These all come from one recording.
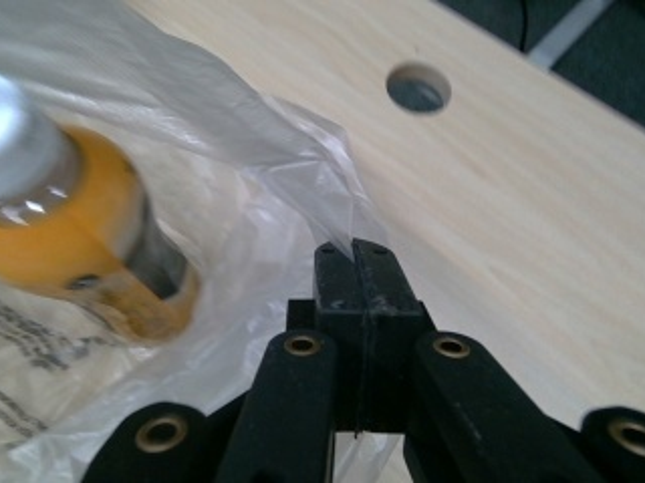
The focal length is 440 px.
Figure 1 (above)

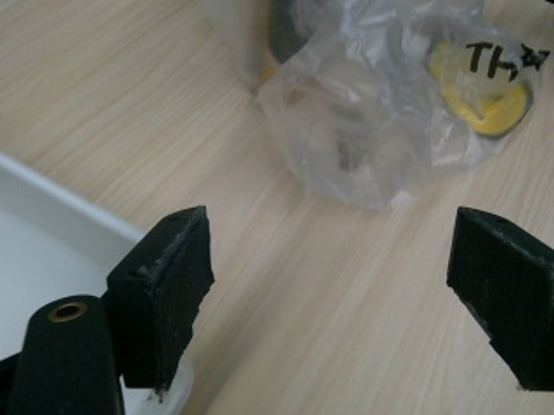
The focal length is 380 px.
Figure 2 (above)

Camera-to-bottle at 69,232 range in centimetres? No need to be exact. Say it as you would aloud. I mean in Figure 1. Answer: thirteen centimetres
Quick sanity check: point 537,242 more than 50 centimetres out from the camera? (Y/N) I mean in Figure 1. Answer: N
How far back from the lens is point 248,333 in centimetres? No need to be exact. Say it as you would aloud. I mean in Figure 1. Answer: twenty-four centimetres
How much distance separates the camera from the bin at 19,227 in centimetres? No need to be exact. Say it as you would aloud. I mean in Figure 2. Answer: twenty-four centimetres
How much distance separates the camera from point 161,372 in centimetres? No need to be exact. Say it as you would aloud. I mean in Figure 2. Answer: seven centimetres
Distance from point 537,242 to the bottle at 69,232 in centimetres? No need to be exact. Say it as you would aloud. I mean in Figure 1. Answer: twenty-seven centimetres
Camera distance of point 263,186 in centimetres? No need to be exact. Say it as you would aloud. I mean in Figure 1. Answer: twenty-eight centimetres
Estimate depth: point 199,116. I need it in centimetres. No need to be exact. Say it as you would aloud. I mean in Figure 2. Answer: twenty-nine centimetres
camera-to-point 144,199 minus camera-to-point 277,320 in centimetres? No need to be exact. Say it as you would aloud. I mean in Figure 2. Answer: four centimetres
